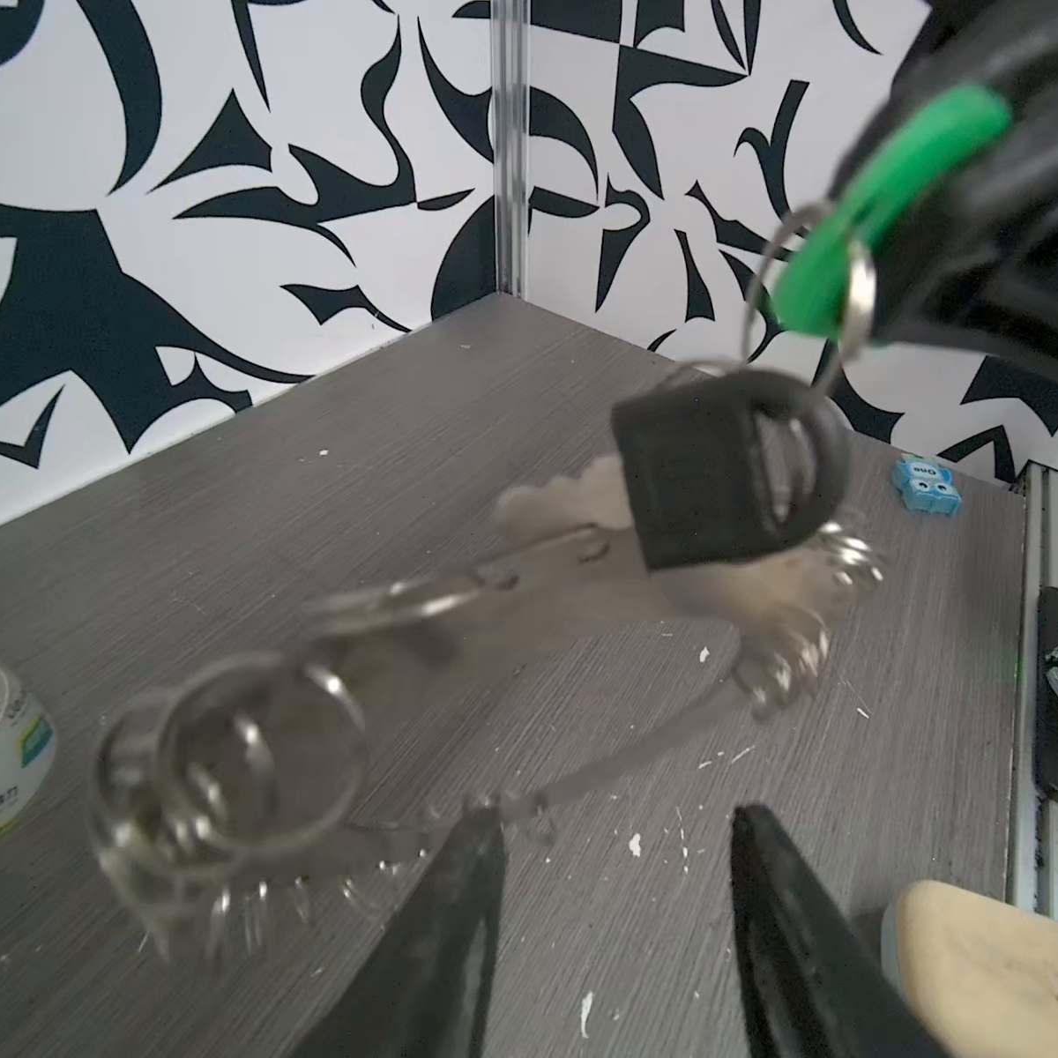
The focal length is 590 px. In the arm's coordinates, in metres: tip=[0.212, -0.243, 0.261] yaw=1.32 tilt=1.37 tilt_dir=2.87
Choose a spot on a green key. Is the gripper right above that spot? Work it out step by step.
Green key: at (889, 183)
Spot straight below the gripper: below the picture
Error right in the picture ≈ 0.015 m
Error up in the picture ≈ 0.009 m
Picture right, in the arm's axes = (cos(yaw), sin(yaw)) = (cos(1.32), sin(1.32)) = (0.248, 0.969)
Picture up, in the arm's axes = (-sin(yaw), cos(yaw)) = (-0.969, 0.248)
Move = error right × picture right + error up × picture up = 0.015 × (0.248, 0.969) + 0.009 × (-0.969, 0.248) = (-0.005, 0.017) m
Goal = tip + move = (0.212, -0.243) + (-0.005, 0.017) = (0.207, -0.226) m
Length of the move = √((-0.005)² + 0.017²) = 0.018 m
Lined up (within 0.02 m)? 0.018 < 0.02, so yes
